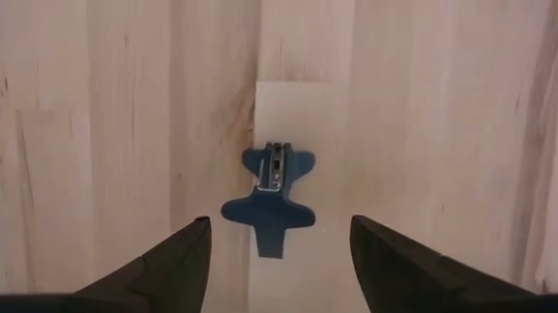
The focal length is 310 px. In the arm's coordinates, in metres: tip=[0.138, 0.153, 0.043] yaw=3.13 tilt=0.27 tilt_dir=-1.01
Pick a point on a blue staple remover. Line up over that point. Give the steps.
Blue staple remover: pixel (270, 196)
Going straight down, the gripper lands at: (285, 219)
Error right in the picture ~ -0.005 m
Error up in the picture ~ 0.010 m
Picture right, in the arm's axes = (cos(yaw), sin(yaw)) = (cos(3.13), sin(3.13)) = (-1.000, 0.012)
Picture up, in the arm's axes = (-sin(yaw), cos(yaw)) = (-0.012, -1.000)
Move = error right * picture right + error up * picture up = -0.005 * (-1.000, 0.012) + 0.010 * (-0.012, -1.000) = (0.005, -0.010) m
New position = tip + move = (0.138, 0.153) + (0.005, -0.010) = (0.143, 0.143) m
Distance to move = sqrt(0.005**2 + (-0.010)**2) = 0.011 m
Lined up to begin with (within 0.02 m)? 0.011 < 0.02, so yes
